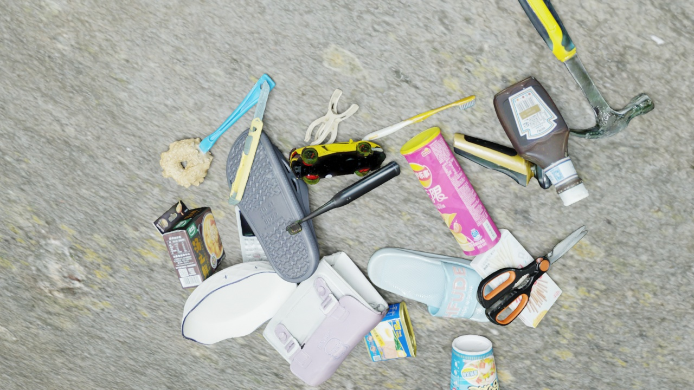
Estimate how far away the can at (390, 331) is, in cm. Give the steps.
Edge pixels: (391, 304), (405, 357)
Physical span parallel to the image plane ≈ 10.1 cm
Apparent span = √((405 − 391)² + (357 − 304)²) = 55 px
Focal length ≈ 500 px
Depth = focal length × physical span / apparent span = 500 × 10.1 / 55 = 91.8 cm
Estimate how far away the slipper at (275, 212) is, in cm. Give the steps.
Edge pixels: (239, 136), (314, 271)
Physical span parallel to the image plane ≈ 26.0 cm
Apparent span = √((314 − 239)² + (271 − 136)²) = 154 px
Depth = focal length × physical span / apparent span = 500 × 26.0 / 154 = 84.4 cm
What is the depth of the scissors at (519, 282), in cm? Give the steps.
Edge pixels: (484, 312), (587, 230)
Physical span parallel to the image plane ≈ 21.9 cm
Apparent span = √((587 − 484)² + (312 − 230)²) = 132 px
Depth = focal length × physical span / apparent span = 500 × 21.9 / 132 = 83.0 cm
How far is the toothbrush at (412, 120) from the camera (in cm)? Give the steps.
Edge pixels: (362, 139), (474, 99)
Physical span parallel to the image plane ≈ 19.2 cm
Apparent span = √((474 − 362)² + (139 − 99)²) = 119 px
Depth = focal length × physical span / apparent span = 500 × 19.2 / 119 = 80.7 cm
